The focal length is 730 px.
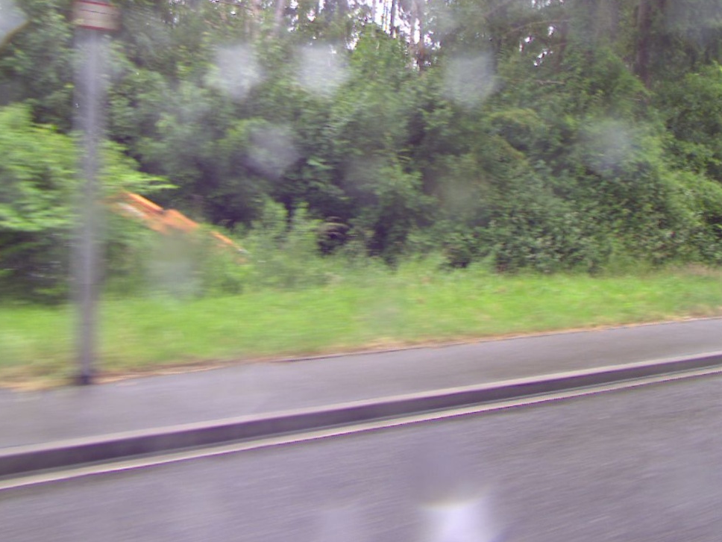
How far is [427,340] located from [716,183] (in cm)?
1984

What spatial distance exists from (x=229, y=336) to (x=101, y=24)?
10.1 feet

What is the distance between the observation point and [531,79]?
940 inches

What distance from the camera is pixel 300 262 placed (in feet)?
39.3

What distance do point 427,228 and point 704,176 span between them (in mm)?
9605

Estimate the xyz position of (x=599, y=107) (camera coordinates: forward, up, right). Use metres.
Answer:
(21.87, 4.53, 6.76)

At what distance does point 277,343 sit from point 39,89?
1490cm

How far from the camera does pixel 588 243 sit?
18.6 metres

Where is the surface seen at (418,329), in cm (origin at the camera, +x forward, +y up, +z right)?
(831, -61, 60)

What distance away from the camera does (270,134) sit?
17.9m

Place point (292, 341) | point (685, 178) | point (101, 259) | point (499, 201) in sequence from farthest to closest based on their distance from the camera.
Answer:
point (685, 178)
point (499, 201)
point (101, 259)
point (292, 341)

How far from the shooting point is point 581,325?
991cm

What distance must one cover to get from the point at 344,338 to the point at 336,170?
1228 cm

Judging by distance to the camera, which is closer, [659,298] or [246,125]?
[659,298]

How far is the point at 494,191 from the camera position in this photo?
59.2 ft

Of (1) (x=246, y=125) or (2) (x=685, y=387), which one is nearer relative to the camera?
(2) (x=685, y=387)

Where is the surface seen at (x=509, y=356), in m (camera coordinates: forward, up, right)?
(7.70, -0.81, 1.46)

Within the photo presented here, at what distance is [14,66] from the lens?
1779 cm

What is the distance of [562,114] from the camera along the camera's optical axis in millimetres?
19718

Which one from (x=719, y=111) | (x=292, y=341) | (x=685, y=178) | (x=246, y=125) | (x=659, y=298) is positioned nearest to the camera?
(x=292, y=341)

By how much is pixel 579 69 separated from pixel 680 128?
4.69 meters

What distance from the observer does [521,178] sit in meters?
20.4

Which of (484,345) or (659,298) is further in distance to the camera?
(659,298)
